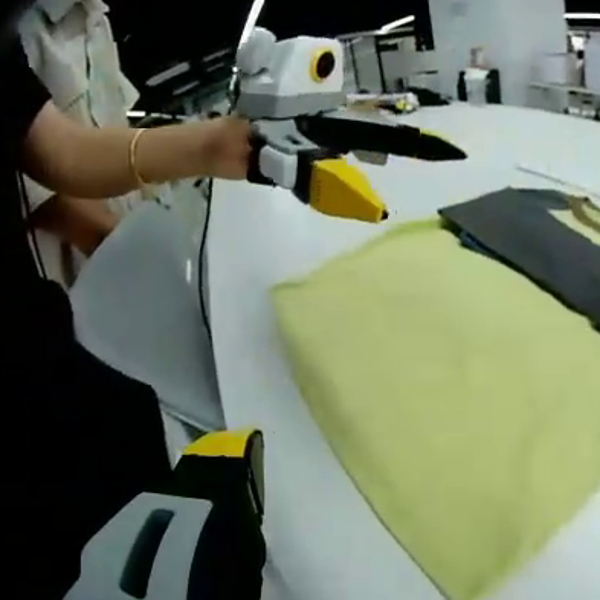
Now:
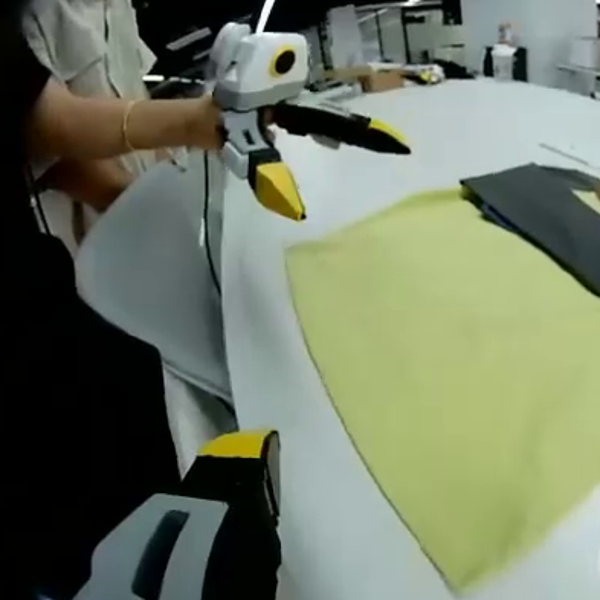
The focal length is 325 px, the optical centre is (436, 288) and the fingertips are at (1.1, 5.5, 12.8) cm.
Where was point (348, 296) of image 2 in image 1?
[335, 331]
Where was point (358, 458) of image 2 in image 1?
[351, 484]
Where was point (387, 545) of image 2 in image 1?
[385, 566]
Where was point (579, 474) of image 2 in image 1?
[573, 486]
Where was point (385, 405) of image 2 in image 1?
[375, 432]
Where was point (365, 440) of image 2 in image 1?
[358, 467]
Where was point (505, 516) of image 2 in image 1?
[502, 532]
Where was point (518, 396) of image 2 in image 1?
[506, 416]
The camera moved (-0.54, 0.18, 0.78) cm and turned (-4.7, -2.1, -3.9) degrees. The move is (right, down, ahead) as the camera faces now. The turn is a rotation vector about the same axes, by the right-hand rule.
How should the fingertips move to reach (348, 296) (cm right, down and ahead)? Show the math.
In image 1: (335, 331)
Lens distortion: small
With the camera's turn undone = (335, 331) rotated by (4.7, 2.1, 3.9) degrees = (347, 297)
Shift in x = 347 − 348 = -1 px, too small to triangulate
Depth ≈ 29.3 cm
Right of the camera ≈ -8.1 cm
Down from the camera ≈ 0.8 cm
From the fingertips = (right, down, depth) − fingertips = (-8.1, 0.8, 29.3) − (1.1, 5.5, 12.8) = (-9.2, -4.7, 16.5) cm
Would closing now pinch that exact spot? no
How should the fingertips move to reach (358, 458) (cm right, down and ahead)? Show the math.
In image 1: (351, 484)
Lens distortion: too large to triangulate
Depth ≈ 18.4 cm
Right of the camera ≈ -5.1 cm
Down from the camera ≈ 11.0 cm
From the fingertips = (right, down, depth) − fingertips = (-5.1, 11.0, 18.4) − (1.1, 5.5, 12.8) = (-6.2, 5.5, 5.6) cm
Would closing now pinch that exact spot? no
